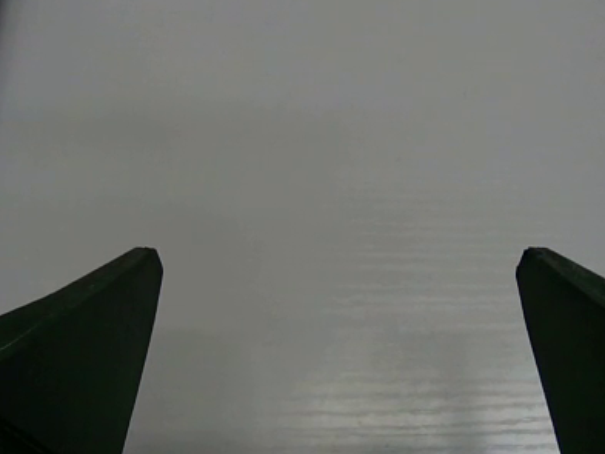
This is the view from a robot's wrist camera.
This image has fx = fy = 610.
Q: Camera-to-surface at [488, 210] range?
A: approx. 23.3 centimetres
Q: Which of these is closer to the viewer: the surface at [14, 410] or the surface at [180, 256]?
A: the surface at [14, 410]
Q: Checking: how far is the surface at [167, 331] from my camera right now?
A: approx. 22.7 centimetres
